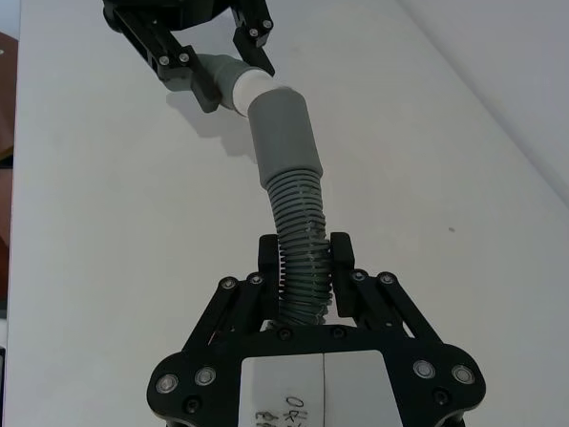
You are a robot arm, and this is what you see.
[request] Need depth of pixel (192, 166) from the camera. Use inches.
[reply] Looks like 12.4 inches.
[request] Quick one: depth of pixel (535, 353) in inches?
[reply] 10.6 inches.
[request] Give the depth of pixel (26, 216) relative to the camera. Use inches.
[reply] 10.8 inches or so.
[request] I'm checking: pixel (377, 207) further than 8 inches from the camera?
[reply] yep
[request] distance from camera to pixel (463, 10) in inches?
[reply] Estimated at 17.3 inches.
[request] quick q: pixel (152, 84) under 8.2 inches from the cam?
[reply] nope
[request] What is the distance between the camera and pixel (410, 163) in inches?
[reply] Maybe 13.7 inches.
